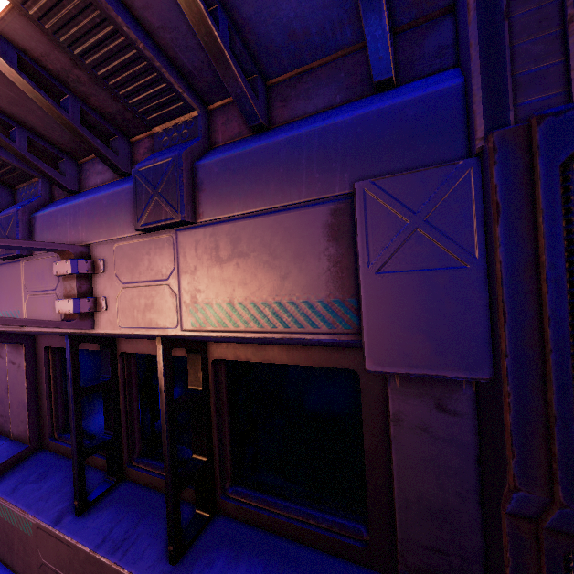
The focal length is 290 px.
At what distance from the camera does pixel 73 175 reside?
241cm

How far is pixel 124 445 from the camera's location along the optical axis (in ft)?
9.50

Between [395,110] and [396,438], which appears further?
[396,438]

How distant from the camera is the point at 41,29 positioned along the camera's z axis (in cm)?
137

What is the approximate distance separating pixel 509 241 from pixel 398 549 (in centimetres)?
181

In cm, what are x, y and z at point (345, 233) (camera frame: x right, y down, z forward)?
(26, -24, 131)

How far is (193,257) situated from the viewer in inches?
67.5

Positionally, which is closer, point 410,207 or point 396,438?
point 410,207

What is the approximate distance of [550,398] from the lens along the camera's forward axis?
768 millimetres

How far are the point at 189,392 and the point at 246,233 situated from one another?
1489mm

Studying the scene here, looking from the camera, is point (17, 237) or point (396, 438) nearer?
point (396, 438)

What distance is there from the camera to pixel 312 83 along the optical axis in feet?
4.98

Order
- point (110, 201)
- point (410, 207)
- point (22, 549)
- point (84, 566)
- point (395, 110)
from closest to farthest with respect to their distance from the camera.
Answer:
point (410, 207) → point (395, 110) → point (110, 201) → point (84, 566) → point (22, 549)

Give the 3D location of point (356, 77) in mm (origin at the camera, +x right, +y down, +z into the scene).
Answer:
(336, -1023, 1419)

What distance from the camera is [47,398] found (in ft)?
11.6

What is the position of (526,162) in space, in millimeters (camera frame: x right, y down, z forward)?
(646, -336, 785)

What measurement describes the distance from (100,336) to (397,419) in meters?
2.65

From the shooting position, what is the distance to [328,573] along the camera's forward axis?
1.86 m

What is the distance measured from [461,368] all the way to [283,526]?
192 centimetres

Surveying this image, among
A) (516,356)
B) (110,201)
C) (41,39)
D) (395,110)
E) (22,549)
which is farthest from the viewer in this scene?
(22,549)

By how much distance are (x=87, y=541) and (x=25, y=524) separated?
917mm

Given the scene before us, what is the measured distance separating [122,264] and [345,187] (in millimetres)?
1587

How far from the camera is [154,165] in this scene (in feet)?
5.53
